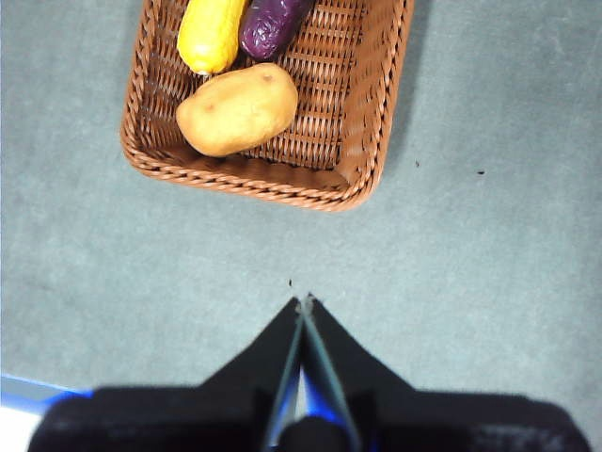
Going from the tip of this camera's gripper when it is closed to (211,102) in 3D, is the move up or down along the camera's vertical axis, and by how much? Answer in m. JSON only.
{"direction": "up", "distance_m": 0.114}

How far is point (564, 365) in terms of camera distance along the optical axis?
1.187 ft

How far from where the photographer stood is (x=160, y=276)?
14.74 inches

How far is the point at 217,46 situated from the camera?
32.2cm

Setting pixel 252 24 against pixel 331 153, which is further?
pixel 331 153

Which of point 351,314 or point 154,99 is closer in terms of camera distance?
point 154,99

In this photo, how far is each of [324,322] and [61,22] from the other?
41.0 cm

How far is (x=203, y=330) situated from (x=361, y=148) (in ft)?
0.681

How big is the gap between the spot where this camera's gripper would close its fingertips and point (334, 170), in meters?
0.236

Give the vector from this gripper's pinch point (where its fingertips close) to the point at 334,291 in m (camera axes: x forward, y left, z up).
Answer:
(0.235, -0.023, -0.032)

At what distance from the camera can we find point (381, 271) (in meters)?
0.367

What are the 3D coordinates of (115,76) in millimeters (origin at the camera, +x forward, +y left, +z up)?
(378, 171, 131)

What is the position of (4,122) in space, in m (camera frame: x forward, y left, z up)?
(0.380, 0.273, 0.091)

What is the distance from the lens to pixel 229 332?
14.64 inches

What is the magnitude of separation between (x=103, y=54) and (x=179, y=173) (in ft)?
0.524

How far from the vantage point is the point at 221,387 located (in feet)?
0.247

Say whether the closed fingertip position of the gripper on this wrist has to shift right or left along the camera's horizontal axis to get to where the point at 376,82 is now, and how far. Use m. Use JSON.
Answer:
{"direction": "right", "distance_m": 0.050}

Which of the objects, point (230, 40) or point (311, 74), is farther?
point (311, 74)

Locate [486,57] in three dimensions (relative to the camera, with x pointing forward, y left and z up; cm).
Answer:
(36.6, -15.3, 14.3)

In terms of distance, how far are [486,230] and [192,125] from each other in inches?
10.07

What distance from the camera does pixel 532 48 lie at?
1.194ft

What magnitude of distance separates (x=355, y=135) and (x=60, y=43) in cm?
27.8

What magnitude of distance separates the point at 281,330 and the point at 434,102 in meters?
0.317

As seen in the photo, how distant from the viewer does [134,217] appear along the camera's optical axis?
0.376 m

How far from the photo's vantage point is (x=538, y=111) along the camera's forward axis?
363mm
